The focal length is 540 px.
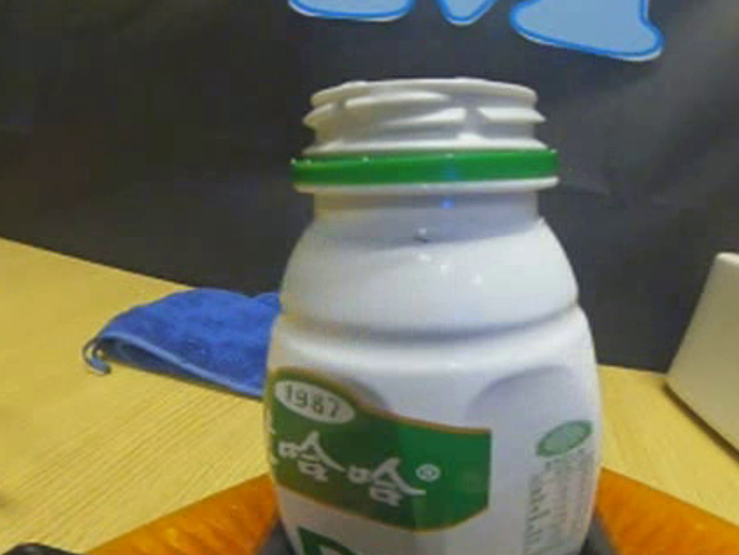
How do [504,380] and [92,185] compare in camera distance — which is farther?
[92,185]

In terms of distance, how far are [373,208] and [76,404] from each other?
26.9cm

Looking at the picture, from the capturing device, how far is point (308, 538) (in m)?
0.093

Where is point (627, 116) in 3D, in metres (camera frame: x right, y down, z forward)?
(0.236, -0.172, 0.428)

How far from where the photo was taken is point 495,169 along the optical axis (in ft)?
0.246

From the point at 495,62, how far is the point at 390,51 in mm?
96

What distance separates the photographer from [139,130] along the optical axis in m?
0.502

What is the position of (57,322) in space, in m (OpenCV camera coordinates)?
(-0.247, 0.037, 0.361)

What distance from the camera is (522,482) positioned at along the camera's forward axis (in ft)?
0.259

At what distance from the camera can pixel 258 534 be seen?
0.103m

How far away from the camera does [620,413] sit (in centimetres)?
40.4

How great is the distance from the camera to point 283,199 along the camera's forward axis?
0.500 metres

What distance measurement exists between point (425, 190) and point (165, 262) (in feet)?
1.691

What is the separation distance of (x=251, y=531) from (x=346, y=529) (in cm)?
3.2

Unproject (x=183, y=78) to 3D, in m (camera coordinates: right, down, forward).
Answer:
(-0.192, -0.230, 0.480)

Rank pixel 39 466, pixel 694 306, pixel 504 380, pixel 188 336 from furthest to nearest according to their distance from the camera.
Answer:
pixel 694 306
pixel 188 336
pixel 39 466
pixel 504 380

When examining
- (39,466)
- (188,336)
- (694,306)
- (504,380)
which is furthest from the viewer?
(694,306)

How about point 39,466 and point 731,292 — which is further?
point 731,292

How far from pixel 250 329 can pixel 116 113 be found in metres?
0.335

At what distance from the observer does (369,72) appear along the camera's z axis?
45.3 centimetres

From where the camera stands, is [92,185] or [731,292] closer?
[731,292]

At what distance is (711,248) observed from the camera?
0.446m

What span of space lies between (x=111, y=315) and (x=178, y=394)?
0.473 ft
